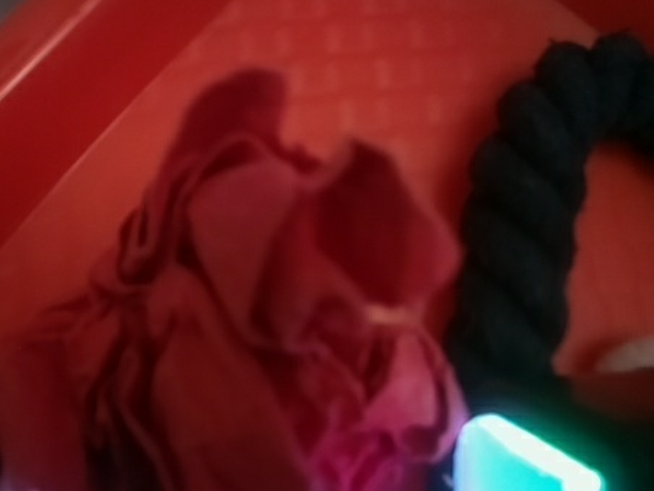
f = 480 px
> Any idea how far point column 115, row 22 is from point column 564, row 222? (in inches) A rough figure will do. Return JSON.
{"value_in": 3}
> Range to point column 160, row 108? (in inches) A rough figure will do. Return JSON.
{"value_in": 3}
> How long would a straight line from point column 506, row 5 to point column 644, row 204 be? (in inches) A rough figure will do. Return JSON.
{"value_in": 2}
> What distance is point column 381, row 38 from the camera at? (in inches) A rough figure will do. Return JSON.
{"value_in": 4}
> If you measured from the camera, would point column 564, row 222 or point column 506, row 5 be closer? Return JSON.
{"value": "point column 564, row 222"}
